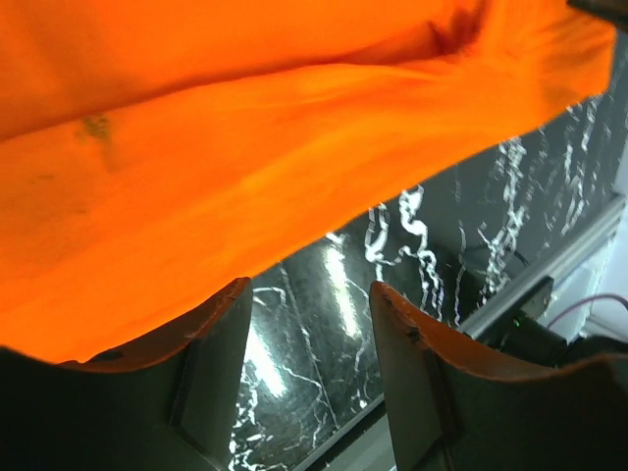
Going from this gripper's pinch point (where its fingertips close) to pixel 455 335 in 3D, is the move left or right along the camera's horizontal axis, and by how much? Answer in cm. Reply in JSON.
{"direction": "right", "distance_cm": 3.6}

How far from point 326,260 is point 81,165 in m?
0.160

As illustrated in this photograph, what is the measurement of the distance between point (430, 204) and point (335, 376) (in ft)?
0.551

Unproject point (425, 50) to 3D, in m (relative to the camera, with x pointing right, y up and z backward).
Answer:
(0.068, 0.116, -0.234)

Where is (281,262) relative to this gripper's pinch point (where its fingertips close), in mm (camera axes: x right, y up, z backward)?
(-20, 4, -96)

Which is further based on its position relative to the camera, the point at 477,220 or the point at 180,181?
the point at 477,220

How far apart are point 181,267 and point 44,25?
4.56 inches

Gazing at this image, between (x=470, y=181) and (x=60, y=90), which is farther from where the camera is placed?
(x=470, y=181)

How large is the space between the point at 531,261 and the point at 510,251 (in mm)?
71

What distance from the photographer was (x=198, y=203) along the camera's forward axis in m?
0.193

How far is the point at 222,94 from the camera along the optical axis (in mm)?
172

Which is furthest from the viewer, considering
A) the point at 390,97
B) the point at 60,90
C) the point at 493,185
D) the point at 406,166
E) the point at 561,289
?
the point at 561,289

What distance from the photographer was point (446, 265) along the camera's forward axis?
367 millimetres

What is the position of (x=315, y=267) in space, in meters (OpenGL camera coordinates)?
(0.000, -0.020, -0.265)

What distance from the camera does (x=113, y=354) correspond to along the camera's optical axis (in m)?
0.074

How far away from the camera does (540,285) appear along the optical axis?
0.520 meters

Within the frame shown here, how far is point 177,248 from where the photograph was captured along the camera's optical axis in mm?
196

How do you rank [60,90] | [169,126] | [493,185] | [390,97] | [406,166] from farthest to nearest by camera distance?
1. [493,185]
2. [406,166]
3. [390,97]
4. [169,126]
5. [60,90]

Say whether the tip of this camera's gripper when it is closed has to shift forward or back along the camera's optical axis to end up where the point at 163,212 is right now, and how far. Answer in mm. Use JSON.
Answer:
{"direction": "forward", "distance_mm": 35}

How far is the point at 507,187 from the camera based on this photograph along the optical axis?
1.229 feet

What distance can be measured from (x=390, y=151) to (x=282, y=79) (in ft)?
0.329

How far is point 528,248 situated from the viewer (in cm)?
46.3

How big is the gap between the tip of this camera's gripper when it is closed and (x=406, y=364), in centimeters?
6.2

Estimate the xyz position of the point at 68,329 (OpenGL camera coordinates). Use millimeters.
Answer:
(-119, -43, -181)

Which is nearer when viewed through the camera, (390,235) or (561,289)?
(390,235)

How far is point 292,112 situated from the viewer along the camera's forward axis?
201 millimetres

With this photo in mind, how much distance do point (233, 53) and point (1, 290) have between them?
0.142 metres
